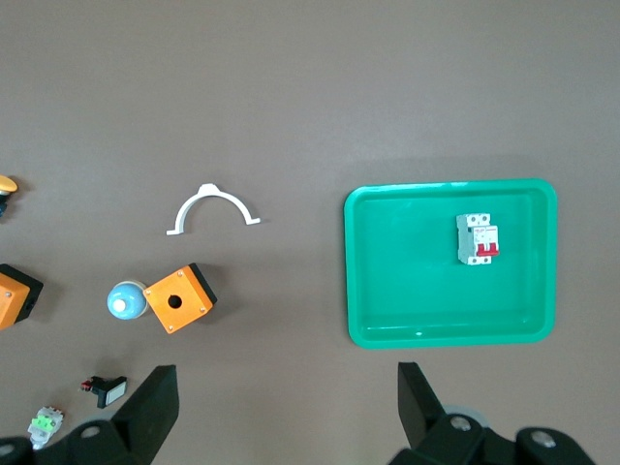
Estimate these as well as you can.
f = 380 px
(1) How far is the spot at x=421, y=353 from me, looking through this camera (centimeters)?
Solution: Somewhere near 63.6 cm.
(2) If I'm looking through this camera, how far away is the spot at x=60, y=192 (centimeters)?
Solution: Looks like 61.6 cm.
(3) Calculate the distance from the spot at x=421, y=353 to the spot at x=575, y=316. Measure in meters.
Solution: That's roughly 0.265 m.
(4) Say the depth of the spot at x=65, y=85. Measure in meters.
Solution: It's 0.598 m away.
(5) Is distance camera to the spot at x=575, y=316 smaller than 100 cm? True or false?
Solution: True.
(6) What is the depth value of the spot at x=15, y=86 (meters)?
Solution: Estimated at 0.600 m.
